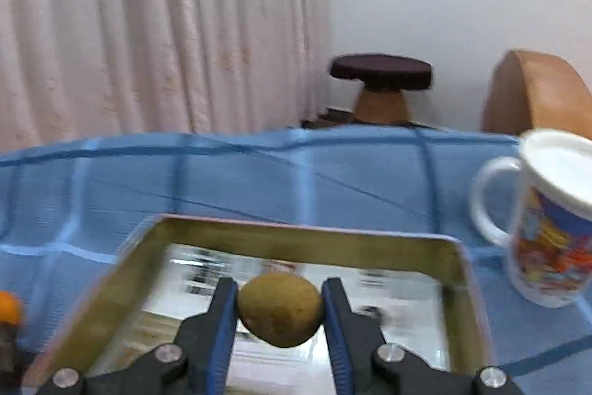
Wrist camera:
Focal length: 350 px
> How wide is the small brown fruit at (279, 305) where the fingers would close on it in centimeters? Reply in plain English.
Approximately 2.8 cm.
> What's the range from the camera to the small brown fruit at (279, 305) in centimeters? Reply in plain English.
10.5 cm.
